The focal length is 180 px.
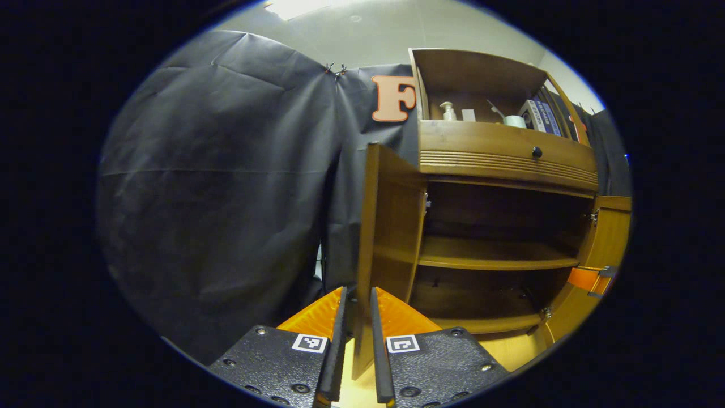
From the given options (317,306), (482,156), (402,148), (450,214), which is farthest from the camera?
(402,148)

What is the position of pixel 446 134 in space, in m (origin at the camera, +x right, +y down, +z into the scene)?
(0.175, -0.169, 0.323)

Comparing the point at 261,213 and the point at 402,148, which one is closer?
the point at 261,213

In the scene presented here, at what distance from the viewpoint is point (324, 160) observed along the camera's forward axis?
705mm

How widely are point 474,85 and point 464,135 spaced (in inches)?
17.82

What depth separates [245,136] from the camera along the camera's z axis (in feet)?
1.47

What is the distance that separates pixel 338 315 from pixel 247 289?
1.755 feet

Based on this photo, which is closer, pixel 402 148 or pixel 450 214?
pixel 450 214

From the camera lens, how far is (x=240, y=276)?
1.366 feet

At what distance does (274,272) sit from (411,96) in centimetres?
109.2

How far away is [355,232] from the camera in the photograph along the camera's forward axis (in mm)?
769

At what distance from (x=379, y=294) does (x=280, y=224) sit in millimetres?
525

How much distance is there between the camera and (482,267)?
0.33 meters

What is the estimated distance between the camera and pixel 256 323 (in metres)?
0.43

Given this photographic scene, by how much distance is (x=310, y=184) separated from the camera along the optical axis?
26.22 inches

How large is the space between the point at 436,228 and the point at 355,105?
2.545 ft

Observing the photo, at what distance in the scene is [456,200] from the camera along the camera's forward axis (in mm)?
593

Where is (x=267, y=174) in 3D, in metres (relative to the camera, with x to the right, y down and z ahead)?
(-0.308, -0.117, 0.527)

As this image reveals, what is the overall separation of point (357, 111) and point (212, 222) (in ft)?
2.75

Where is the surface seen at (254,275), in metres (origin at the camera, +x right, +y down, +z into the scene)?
(-0.338, 0.249, 0.459)

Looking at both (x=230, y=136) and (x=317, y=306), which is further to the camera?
(x=230, y=136)

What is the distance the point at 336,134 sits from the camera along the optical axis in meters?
0.76

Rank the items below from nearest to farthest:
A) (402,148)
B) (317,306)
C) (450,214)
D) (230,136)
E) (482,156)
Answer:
(317,306)
(482,156)
(230,136)
(450,214)
(402,148)
